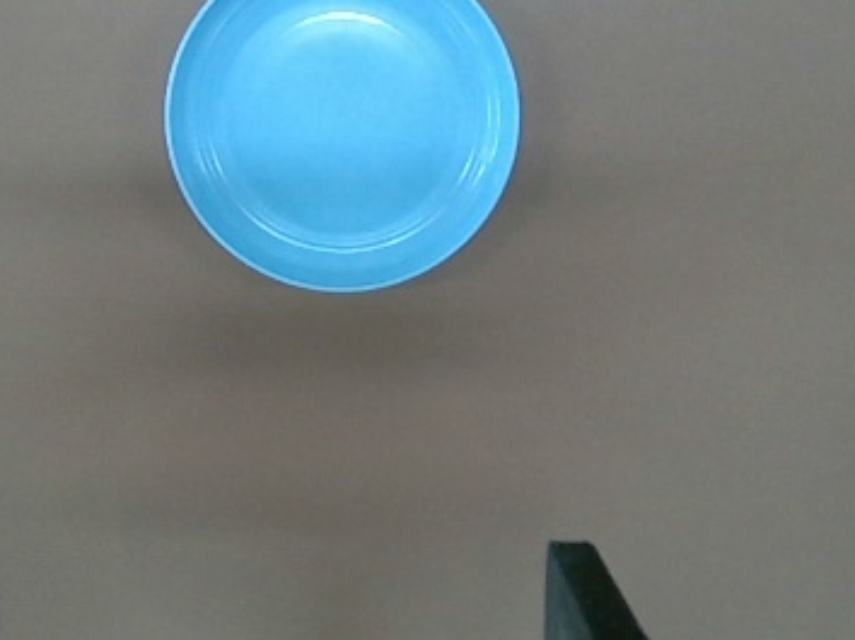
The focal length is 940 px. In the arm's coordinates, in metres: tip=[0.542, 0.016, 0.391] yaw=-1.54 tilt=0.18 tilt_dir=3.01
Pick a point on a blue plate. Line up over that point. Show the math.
Blue plate: pixel (341, 83)
Going straight down, the gripper lands at: (332, 137)
Gap right in the picture: about 0.006 m
Gap up in the picture: about 0.031 m
Picture right, in the arm's axes = (cos(yaw), sin(yaw)) = (cos(-1.54), sin(-1.54)) = (0.031, -1.000)
Picture up, in the arm's axes = (-sin(yaw), cos(yaw)) = (1.000, 0.031)
Move = gap right * picture right + gap up * picture up = 0.006 * (0.031, -1.000) + 0.031 * (1.000, 0.031) = (0.031, -0.005) m
Target = tip + move = (0.542, 0.016) + (0.031, -0.005) = (0.573, 0.011) m
Length of the move = sqrt(0.031^2 + (-0.005)^2) = 0.031 m
Lined up before moving (within 0.02 m)? 0.031 >= 0.02, so no
